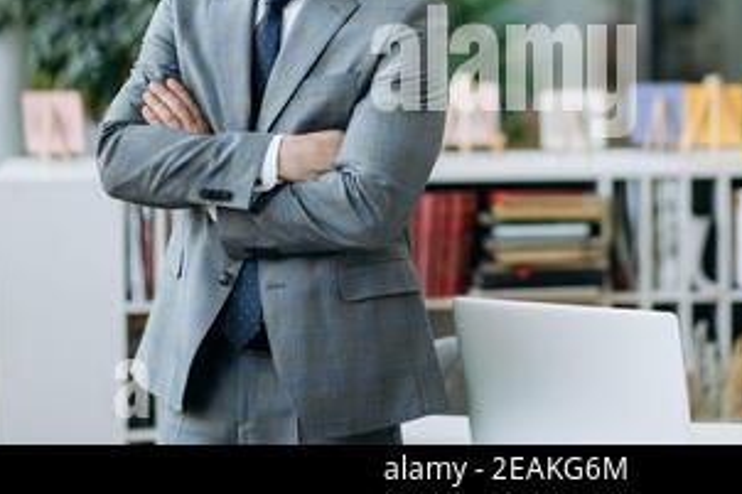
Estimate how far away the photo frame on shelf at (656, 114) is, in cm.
475.4
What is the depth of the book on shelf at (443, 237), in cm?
438.3
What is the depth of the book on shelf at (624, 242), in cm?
454.3
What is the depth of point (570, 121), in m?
4.711
